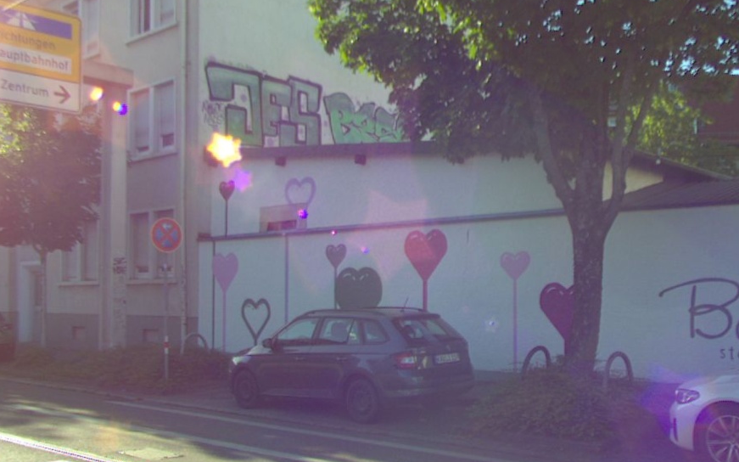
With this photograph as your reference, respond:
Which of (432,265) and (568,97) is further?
(432,265)

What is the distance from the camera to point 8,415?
11.6 m

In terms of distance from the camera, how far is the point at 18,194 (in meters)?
19.3

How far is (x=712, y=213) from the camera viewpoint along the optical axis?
454 inches

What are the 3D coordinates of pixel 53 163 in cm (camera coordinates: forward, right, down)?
(1922, -692, -142)

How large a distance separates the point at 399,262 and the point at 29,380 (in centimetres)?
848

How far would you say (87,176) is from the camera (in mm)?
19787

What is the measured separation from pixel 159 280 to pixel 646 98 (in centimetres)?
1503

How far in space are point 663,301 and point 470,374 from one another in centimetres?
309

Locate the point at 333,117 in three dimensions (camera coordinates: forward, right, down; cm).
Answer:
(2377, -98, -303)

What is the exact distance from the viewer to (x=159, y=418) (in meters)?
11.8

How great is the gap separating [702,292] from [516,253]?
324 centimetres

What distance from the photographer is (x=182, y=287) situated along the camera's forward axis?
2053cm

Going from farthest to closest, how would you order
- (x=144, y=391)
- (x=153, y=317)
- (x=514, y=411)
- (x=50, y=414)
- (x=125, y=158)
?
(x=153, y=317), (x=125, y=158), (x=144, y=391), (x=50, y=414), (x=514, y=411)

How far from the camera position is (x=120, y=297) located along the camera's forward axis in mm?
18776

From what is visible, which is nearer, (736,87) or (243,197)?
(736,87)

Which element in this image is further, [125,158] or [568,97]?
[125,158]

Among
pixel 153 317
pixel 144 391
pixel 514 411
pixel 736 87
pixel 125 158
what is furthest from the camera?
pixel 153 317

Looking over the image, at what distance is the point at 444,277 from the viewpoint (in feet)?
48.9

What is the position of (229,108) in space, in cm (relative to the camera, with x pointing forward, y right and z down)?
(2129, -340, -292)

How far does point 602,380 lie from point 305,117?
14.7 m

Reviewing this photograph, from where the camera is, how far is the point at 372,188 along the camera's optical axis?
16809 millimetres

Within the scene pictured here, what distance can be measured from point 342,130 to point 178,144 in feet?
16.0
